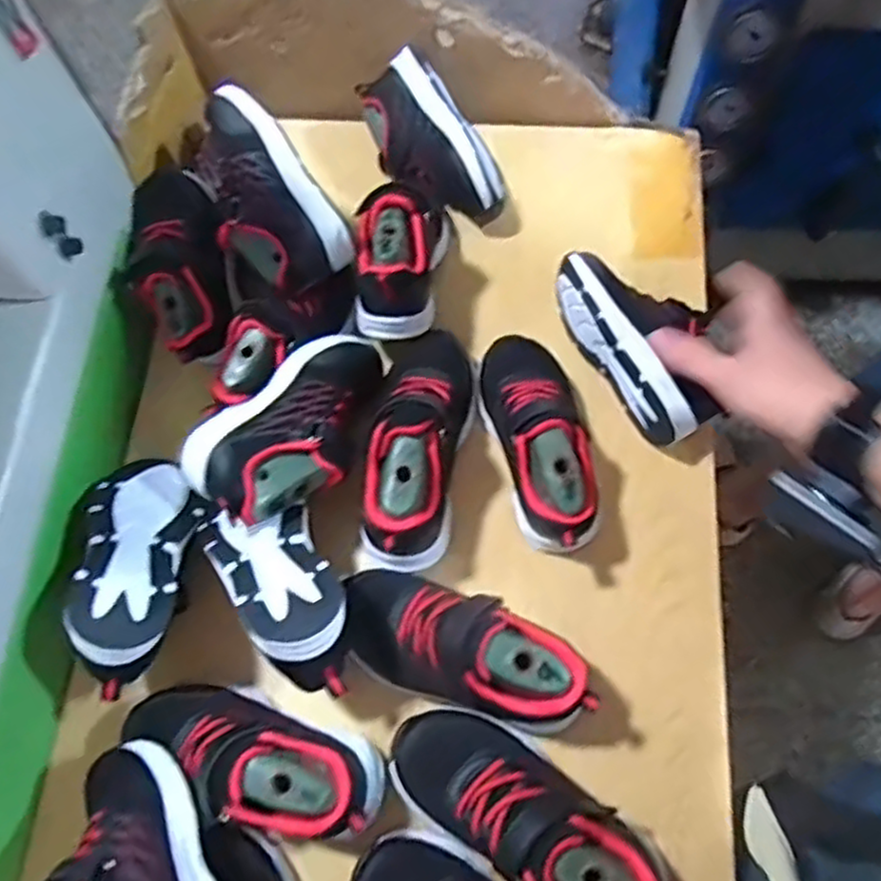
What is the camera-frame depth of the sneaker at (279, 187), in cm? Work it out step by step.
Edges: (215, 88), (342, 271)
True span across the view ≈ 17.8 cm
Span in pixels = sqrt((342 - 215)^2 + (271 - 88)^2) = 223 px
Focal length ≈ 730 px
Depth = focal length * true span / span in pixels = 730 * 17.8 / 223 = 58.3 cm
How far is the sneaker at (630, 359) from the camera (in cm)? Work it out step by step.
Edges: (569, 253), (698, 428)
True span across the view ≈ 17.0 cm
Span in pixels = sqrt((698 - 569)^2 + (428 - 253)^2) = 217 px
Depth = focal length * true span / span in pixels = 730 * 17.0 / 217 = 57.2 cm
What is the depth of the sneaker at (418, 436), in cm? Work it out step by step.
Edges: (439, 329), (392, 570)
True span across the view ≈ 18.4 cm
Span in pixels = sqrt((439 - 392)^2 + (570 - 329)^2) = 246 px
Depth = focal length * true span / span in pixels = 730 * 18.4 / 246 = 54.6 cm
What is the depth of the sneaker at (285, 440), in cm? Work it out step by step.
Edges: (205, 499), (389, 358)
True span across the view ≈ 17.0 cm
Span in pixels = sqrt((389 - 205)^2 + (499 - 358)^2) = 232 px
Depth = focal length * true span / span in pixels = 730 * 17.0 / 232 = 53.5 cm
